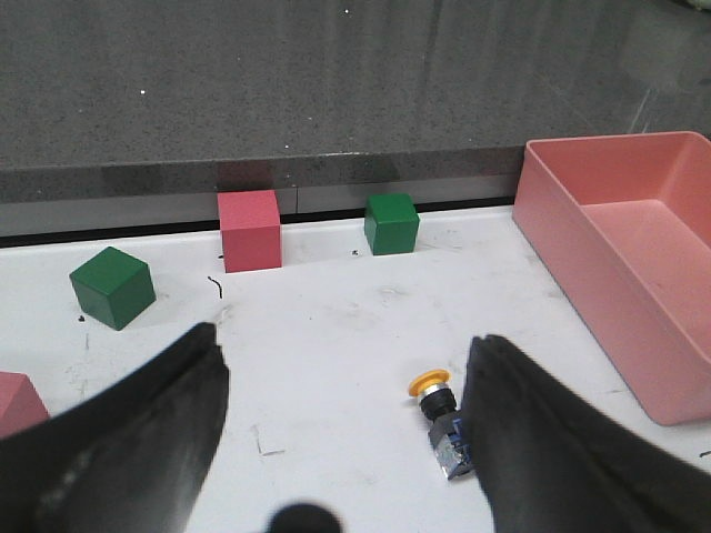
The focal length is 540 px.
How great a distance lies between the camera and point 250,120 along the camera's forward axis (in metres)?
0.621

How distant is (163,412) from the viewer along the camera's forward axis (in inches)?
3.26

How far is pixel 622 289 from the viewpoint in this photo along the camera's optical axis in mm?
490

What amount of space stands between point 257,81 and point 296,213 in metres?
0.185

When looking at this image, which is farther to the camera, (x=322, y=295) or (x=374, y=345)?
(x=322, y=295)

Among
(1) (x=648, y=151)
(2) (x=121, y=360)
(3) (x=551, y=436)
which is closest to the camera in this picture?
(3) (x=551, y=436)

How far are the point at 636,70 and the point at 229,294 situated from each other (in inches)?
26.90

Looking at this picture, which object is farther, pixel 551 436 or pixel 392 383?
pixel 392 383

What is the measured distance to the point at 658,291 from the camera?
1.957ft

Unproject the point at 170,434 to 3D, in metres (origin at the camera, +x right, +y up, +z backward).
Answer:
(-0.029, -0.030, -0.086)

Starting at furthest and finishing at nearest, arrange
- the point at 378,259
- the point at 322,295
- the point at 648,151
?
1. the point at 648,151
2. the point at 378,259
3. the point at 322,295

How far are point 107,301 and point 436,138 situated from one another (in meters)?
0.383

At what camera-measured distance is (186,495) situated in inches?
3.74

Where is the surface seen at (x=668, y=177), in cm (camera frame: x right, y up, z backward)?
(40.0, 8.3, -70.4)

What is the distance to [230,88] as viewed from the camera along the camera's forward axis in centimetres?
67.2

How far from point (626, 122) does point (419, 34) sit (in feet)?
1.111

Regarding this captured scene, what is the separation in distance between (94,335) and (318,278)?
217 millimetres

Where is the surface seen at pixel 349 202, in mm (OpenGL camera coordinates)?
(-8, 46, -641)

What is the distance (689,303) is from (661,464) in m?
0.607

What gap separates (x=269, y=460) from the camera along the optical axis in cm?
42.5

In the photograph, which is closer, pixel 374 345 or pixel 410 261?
pixel 374 345

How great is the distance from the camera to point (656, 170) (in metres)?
0.692

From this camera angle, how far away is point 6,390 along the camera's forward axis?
387mm
